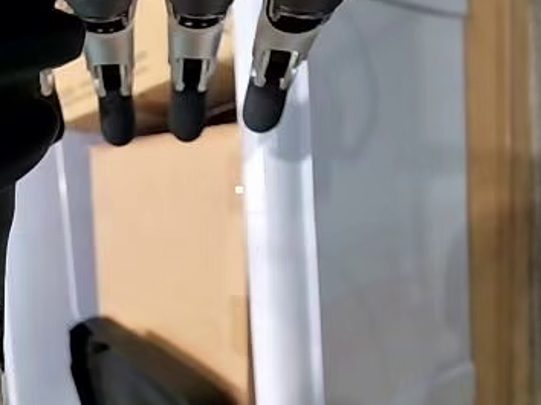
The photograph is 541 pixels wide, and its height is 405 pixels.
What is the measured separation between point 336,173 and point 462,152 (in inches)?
8.05

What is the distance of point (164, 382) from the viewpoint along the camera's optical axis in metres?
0.366

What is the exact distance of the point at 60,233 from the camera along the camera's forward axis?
501 mm

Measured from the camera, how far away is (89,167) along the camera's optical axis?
19.14 inches

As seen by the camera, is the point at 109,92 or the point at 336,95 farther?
the point at 336,95

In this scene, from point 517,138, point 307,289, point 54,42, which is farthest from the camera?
point 517,138

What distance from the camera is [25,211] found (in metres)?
0.477

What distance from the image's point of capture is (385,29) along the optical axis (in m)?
0.325

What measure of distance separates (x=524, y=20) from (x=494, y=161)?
17.5 centimetres

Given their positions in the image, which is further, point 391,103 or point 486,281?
point 486,281

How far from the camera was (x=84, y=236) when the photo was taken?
50.2 cm

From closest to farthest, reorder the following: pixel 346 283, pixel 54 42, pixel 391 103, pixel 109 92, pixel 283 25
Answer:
pixel 54 42 < pixel 283 25 < pixel 109 92 < pixel 346 283 < pixel 391 103

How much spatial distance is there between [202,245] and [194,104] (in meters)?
0.195

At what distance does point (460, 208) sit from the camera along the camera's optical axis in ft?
1.423

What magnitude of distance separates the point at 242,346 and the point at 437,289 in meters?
0.159

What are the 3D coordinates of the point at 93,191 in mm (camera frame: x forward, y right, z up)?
(468, -178, 12)

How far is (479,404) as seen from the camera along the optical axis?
48.4cm

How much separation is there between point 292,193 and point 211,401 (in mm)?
198

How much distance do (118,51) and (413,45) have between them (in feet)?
0.865

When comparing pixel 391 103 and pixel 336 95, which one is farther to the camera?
pixel 391 103

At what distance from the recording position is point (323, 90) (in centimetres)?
25.8

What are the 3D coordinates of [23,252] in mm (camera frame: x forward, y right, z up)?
(475, -263, -54)

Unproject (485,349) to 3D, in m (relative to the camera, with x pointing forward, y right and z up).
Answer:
(0.492, 0.191, -0.135)
